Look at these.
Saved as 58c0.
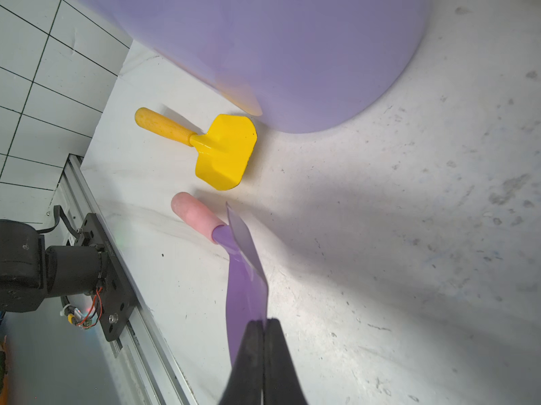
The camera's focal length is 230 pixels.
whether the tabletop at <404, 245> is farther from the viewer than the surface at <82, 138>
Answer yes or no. No
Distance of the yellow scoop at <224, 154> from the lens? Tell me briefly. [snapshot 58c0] Somewhere near 24.0 cm.
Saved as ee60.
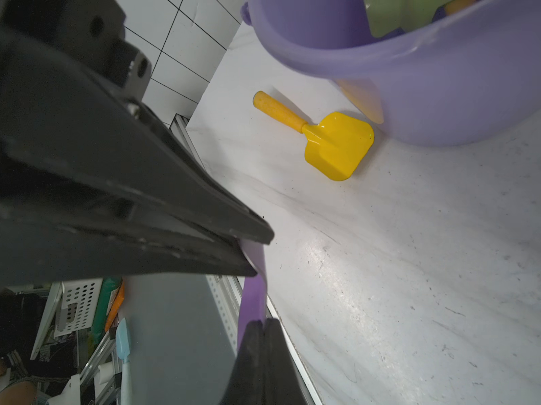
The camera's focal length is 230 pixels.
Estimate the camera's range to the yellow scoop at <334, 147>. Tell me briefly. Around 28.4 cm.
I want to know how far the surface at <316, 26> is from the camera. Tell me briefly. Around 19.1 cm.
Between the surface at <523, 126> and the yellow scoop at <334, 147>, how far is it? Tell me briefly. ~15.7 cm
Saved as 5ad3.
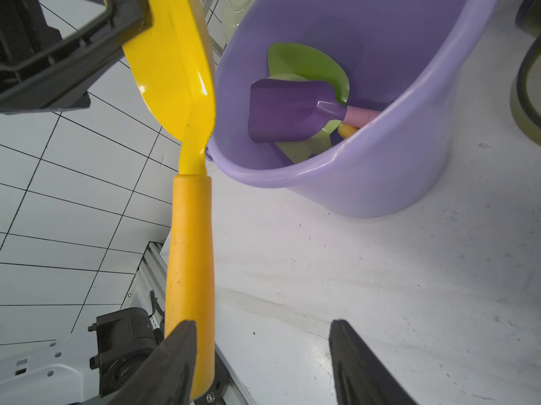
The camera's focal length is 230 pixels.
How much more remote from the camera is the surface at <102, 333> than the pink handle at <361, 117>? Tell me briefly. It's 3.9 cm farther away.
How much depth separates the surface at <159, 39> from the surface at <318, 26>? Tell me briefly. That's about 12.7 cm.
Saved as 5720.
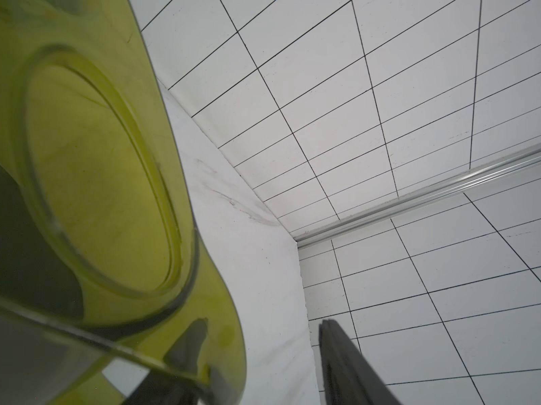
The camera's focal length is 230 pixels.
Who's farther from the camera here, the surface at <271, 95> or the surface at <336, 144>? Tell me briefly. The surface at <336, 144> is the farther one.
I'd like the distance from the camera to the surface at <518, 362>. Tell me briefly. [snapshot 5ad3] 17.8 cm from the camera.
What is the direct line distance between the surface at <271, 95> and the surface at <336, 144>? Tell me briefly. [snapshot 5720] Around 17.0 cm.
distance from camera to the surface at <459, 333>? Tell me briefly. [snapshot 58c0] Close to 13.2 cm.
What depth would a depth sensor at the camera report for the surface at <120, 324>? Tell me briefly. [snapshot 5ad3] Estimated at 29.5 cm.
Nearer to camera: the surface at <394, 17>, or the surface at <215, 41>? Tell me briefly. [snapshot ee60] That would be the surface at <394, 17>.
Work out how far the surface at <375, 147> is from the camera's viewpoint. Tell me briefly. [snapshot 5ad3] The camera is 11.7 cm from the surface at <375, 147>.
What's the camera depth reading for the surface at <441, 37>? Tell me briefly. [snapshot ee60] 8.0 cm from the camera.
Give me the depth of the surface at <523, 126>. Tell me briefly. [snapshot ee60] That's 19.1 cm.
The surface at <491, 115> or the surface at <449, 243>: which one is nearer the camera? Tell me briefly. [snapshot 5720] Going with the surface at <491, 115>.
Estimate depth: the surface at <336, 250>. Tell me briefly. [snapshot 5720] 66.0 cm from the camera.
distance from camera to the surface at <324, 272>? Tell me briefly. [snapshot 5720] It's about 64.2 cm away.
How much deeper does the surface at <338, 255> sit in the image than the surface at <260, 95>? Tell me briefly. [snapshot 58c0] Around 2.7 cm, I think.
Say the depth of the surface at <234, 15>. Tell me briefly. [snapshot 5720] Somewhere near 33.8 cm.
